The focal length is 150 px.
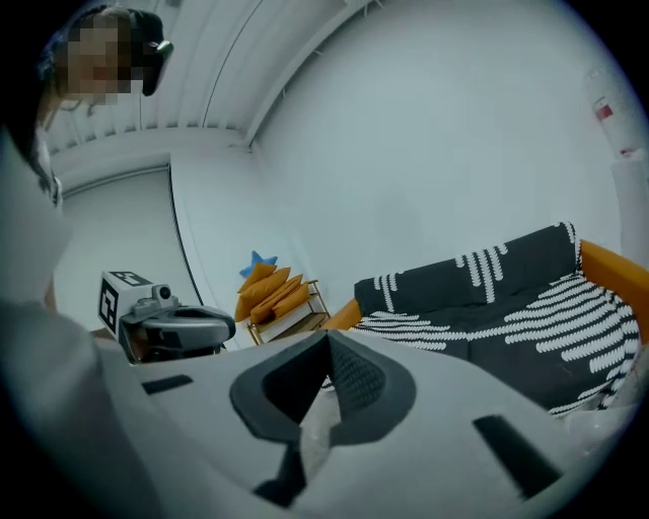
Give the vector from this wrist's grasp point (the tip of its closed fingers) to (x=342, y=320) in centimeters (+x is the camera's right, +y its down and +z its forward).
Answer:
(12.9, 42.6, 98.9)

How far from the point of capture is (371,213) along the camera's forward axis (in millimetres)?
1087

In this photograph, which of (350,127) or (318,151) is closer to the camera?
(350,127)

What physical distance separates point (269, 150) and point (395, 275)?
1.995 m

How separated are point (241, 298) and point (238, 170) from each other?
153.7 cm

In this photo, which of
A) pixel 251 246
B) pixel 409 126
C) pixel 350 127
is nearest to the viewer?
pixel 409 126

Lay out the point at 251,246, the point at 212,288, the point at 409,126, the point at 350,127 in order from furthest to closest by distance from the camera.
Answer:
the point at 251,246, the point at 212,288, the point at 350,127, the point at 409,126

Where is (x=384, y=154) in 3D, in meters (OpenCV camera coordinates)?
(0.399, -0.695, 0.890)

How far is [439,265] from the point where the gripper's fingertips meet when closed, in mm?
1017

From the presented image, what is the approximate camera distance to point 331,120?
1.033m

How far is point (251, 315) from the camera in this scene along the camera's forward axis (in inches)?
43.06

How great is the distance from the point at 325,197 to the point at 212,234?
1134mm

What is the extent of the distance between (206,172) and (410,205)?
202.4cm

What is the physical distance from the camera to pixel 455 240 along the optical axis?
2.507ft

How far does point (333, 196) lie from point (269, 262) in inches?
34.02

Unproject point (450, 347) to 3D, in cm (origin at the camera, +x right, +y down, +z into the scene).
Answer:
(56.4, 40.9, 51.9)

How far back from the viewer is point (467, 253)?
71.5cm

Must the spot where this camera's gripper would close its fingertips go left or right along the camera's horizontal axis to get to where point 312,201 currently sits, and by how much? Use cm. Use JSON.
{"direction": "left", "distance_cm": 11.8}

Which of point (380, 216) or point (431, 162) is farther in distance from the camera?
point (380, 216)

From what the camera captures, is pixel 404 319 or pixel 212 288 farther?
pixel 212 288

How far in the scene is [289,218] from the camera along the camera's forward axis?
1.724 m

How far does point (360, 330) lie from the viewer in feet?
3.343

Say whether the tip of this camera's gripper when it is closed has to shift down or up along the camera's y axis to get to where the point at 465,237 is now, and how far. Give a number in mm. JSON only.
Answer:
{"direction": "up", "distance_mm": 167}

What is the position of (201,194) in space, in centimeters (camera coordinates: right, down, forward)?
(-129.2, -65.3, 126.8)

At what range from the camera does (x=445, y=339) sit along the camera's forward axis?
578 mm

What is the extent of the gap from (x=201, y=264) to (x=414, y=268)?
173.6 centimetres

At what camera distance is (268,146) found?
5.340 ft
